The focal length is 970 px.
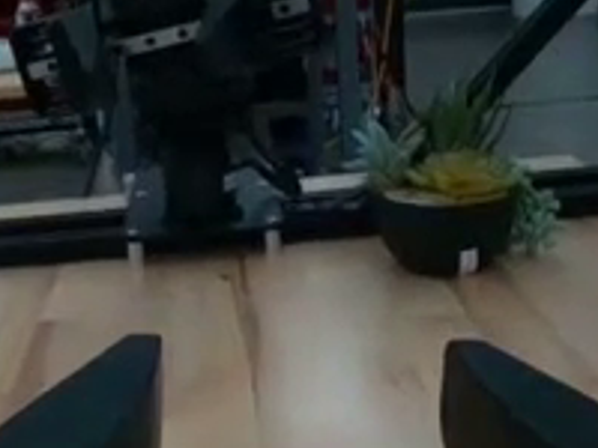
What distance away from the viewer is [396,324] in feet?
2.031

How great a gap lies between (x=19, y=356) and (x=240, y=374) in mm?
146

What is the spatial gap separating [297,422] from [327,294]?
0.178 metres

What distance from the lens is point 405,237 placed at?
693 millimetres

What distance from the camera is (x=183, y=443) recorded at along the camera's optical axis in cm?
49.1

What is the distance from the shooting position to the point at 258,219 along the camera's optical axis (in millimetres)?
771

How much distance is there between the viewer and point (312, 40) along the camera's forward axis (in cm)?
58.9

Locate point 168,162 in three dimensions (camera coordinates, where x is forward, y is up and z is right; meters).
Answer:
(0.756, 0.048, -0.103)

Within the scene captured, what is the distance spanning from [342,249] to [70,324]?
222mm

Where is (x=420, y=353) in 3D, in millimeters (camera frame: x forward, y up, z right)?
(575, -76, 70)

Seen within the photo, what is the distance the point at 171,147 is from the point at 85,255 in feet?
0.378

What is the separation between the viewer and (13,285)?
0.722m

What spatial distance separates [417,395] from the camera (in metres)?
0.527

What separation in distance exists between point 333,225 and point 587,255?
196 millimetres

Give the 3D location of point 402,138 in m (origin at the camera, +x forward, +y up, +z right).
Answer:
(0.717, 0.062, 0.074)

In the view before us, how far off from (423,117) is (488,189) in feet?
0.270

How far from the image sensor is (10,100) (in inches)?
90.98

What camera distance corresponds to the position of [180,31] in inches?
22.65
